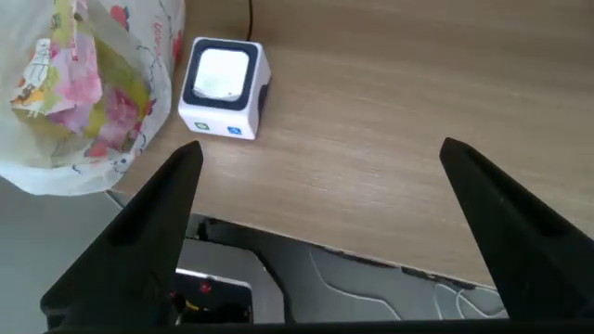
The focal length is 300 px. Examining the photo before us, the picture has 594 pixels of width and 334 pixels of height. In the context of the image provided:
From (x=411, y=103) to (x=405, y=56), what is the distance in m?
0.081

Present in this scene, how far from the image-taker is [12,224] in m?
1.142

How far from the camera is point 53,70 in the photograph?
0.910 feet

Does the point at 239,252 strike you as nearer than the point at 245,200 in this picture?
No

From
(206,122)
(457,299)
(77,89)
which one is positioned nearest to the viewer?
(77,89)

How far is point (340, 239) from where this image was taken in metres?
0.380

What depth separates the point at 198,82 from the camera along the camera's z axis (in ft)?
1.269

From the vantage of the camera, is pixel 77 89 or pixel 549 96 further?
pixel 549 96

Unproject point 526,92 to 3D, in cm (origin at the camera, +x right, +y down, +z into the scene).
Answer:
(32.9, -10.7, 43.1)

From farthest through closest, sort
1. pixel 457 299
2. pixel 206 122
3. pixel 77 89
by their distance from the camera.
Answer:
1. pixel 457 299
2. pixel 206 122
3. pixel 77 89

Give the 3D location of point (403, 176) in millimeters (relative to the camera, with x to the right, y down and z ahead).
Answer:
(140, 14, 401)

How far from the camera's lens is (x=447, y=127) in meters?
0.420

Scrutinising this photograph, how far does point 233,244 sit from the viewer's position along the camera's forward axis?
3.633ft

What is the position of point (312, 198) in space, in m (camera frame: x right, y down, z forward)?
(0.019, 0.041, 0.397)

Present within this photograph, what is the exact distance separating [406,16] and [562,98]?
254mm

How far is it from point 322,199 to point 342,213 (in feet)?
0.103

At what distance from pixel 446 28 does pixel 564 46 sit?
17.2cm

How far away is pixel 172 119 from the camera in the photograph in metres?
0.441

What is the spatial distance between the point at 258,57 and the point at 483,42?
0.346 meters

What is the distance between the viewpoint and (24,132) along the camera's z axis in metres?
0.377

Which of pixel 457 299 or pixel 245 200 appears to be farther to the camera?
pixel 457 299

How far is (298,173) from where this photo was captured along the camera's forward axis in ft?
1.338

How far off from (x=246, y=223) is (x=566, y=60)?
1.707ft
